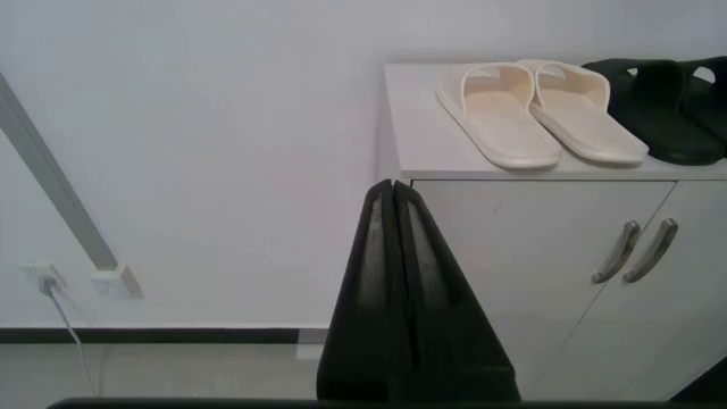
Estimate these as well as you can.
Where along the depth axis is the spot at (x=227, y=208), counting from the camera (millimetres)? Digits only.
610
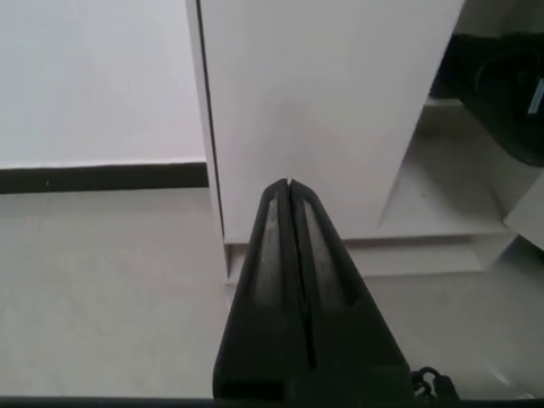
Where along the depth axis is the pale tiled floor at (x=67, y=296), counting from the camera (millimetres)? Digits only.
569
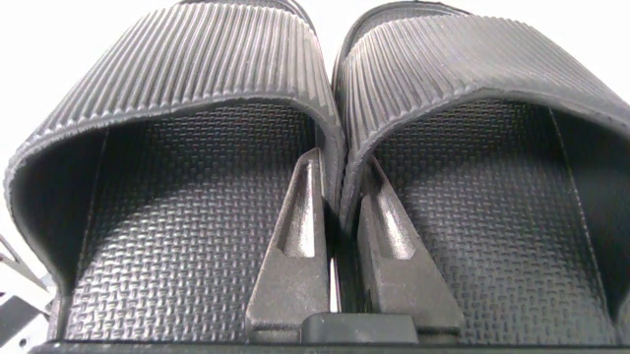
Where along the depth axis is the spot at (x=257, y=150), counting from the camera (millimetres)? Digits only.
117
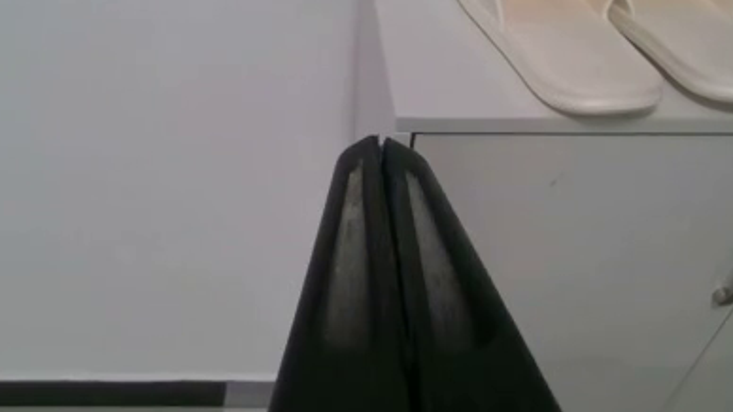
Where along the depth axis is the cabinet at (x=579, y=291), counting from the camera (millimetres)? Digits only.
372
